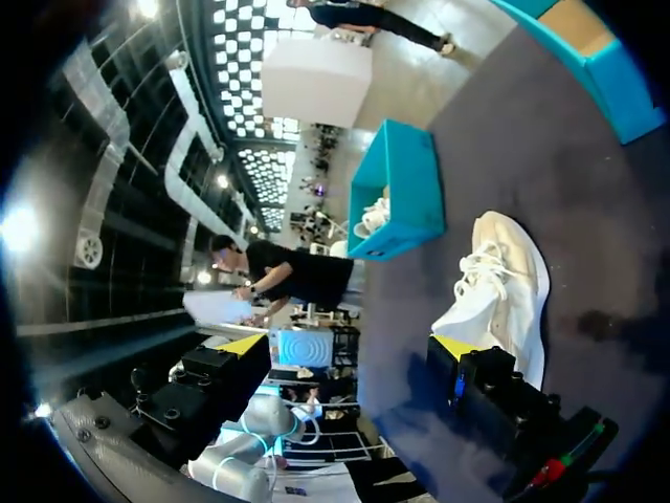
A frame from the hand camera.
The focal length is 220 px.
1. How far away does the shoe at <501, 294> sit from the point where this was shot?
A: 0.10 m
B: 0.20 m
B
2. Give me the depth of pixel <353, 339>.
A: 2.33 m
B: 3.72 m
B
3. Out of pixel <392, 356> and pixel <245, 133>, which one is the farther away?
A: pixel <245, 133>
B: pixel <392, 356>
A
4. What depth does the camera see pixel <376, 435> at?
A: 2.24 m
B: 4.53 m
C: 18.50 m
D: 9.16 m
A
